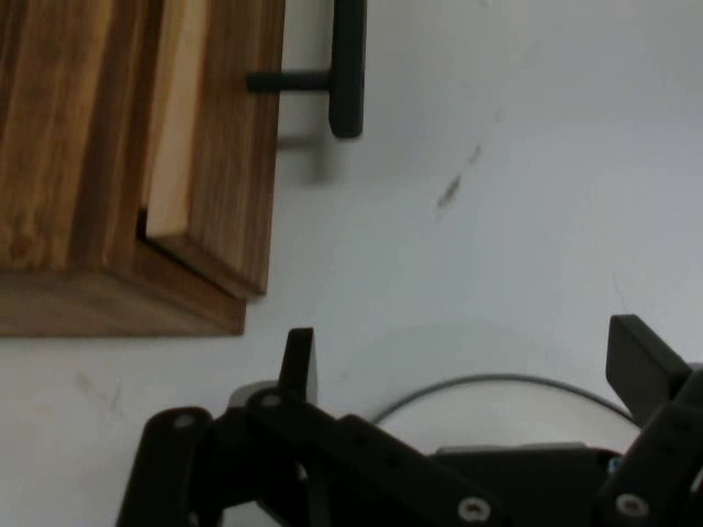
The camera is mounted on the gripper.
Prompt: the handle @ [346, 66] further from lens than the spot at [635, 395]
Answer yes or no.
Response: yes

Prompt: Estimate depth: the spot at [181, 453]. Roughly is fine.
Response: about 12 cm

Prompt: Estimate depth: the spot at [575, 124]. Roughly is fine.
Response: about 34 cm

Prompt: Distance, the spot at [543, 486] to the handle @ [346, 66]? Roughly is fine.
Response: about 23 cm

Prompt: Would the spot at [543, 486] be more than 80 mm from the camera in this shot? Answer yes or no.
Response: yes

